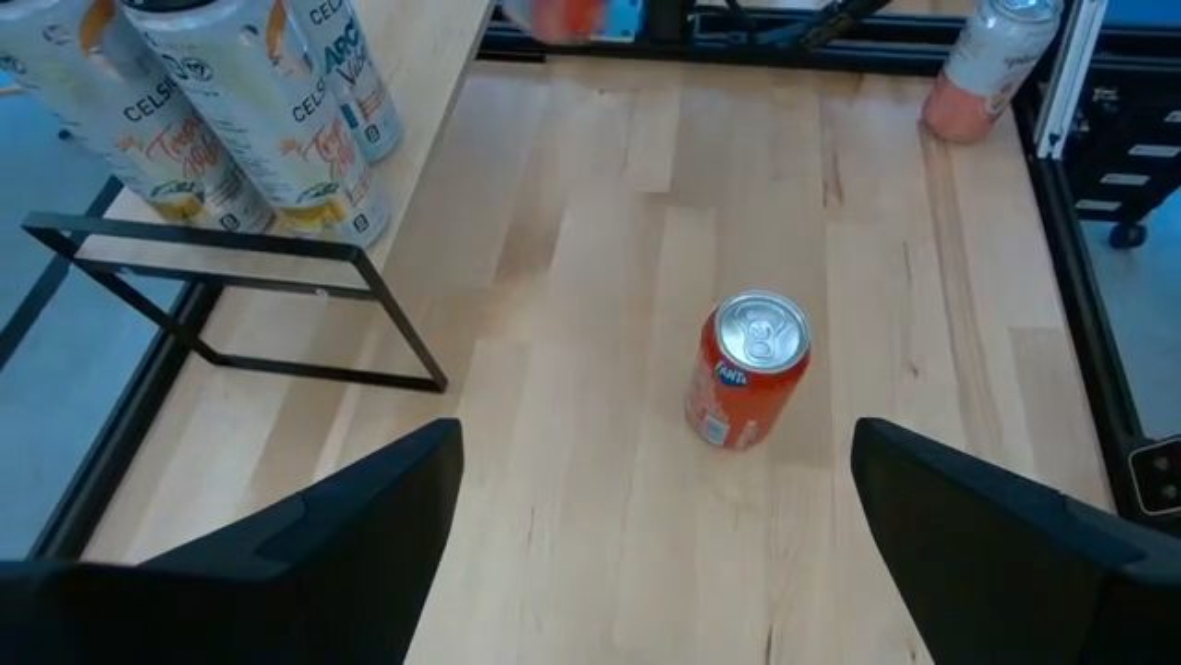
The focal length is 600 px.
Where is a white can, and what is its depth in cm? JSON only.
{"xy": [227, 43], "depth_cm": 23.0}
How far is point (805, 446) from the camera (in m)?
0.434
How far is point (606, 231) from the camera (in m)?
0.536
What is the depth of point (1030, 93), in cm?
58.8
